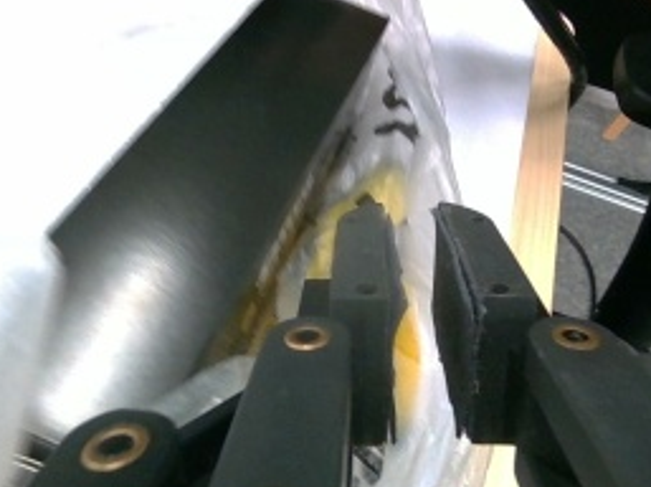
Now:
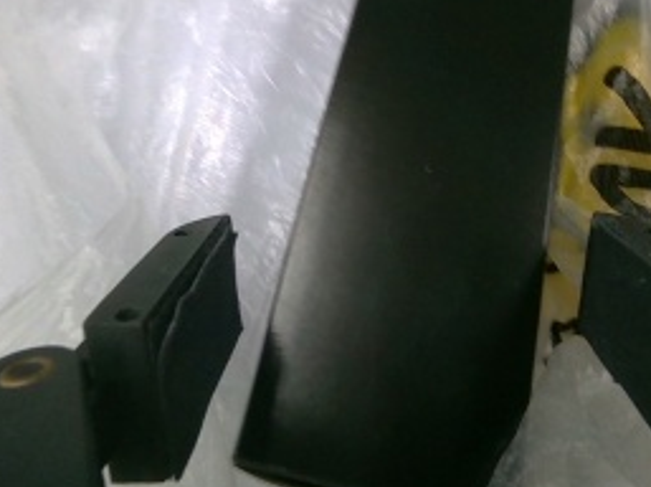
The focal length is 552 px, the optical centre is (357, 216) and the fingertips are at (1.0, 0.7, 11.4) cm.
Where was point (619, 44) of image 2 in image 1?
[377, 181]
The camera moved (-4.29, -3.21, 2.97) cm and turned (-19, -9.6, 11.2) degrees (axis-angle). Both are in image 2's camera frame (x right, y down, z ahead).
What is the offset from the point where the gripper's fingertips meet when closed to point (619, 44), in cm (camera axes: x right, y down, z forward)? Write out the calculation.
Same point in image 1: (377, 181)
Lens distortion: small
Corrected for the turn = (377, 181) rotated by (19, 9.6, -11.2) degrees = (450, -30)
Disparity in x = 450 − 619 = -169 px
Pixels from centre = 450 − 357 = 93 px
Depth = (focal length × move right − pixels from centre × move ahead) / disparity = (552 × (-4.29) − 93 × 2.97) / (-169) = (-2368.08 − 276.21) / (-169) = -2644.29 / (-169) = 15.6 cm
Right of the camera = (x − centre x) × depth / focal length = (619 − 357) × 15.6 / 552 = 7.4 cm
Down from the camera = (y − centre y) × depth / focal length = (44 − 216) × 15.6 / 552 = -4.9 cm
Offset = (right, down, depth) − fingertips = (7.4, -4.9, 15.6) − (1.0, 0.7, 11.4) = (6.4, -5.6, 4.2) cm
Is that point where the fingertips would close? no
